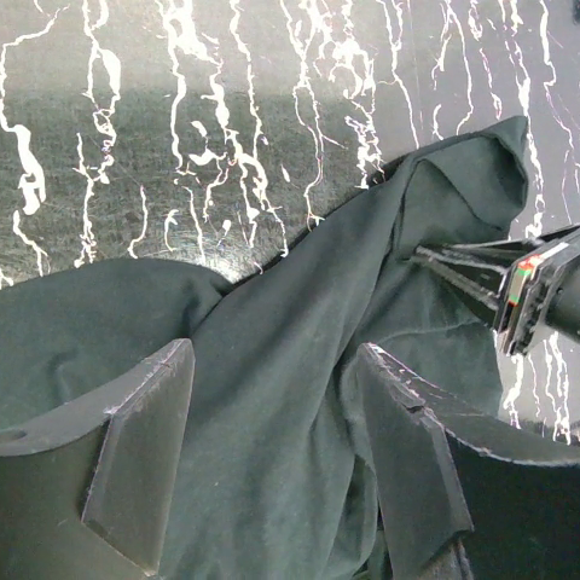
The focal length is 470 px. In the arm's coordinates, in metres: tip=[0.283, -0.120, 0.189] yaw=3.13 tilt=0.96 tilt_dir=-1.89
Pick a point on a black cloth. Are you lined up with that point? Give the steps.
Black cloth: at (274, 502)
Spot straight below the gripper: (171, 331)
Error right in the image ≈ 0.065 m
Error up in the image ≈ -0.112 m
Image right, in the arm's axes = (cos(yaw), sin(yaw)) = (cos(3.13), sin(3.13)) = (-1.000, 0.012)
Image up, in the arm's axes = (-sin(yaw), cos(yaw)) = (-0.012, -1.000)
Move = error right × image right + error up × image up = 0.065 × (-1.000, 0.012) + (-0.112) × (-0.012, -1.000) = (-0.064, 0.113) m
Goal = tip + move = (0.283, -0.120) + (-0.064, 0.113) = (0.219, -0.007) m
Length of the move = √((-0.064)² + 0.113²) = 0.130 m
Lined up (within 0.02 m)? 0.130 ≥ 0.02, so no
